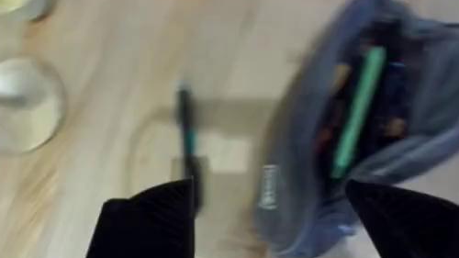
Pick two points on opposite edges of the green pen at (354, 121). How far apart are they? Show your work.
Real size ≈ 11.2 cm
Edges: (336, 178), (379, 47)
Apparent size = √((379 - 336)² + (178 - 47)²) = 138 px
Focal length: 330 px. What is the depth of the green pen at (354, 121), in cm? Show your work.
Depth = focal length × real size / apparent size = 330 × 11.2 / 138 = 26.8 cm
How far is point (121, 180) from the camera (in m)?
0.349
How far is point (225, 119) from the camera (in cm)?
33.0
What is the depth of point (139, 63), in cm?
34.1
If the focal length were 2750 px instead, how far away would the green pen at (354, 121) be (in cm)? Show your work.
Depth = focal length × real size / apparent size = 2750 × 11.2 / 138 = 223.2 cm
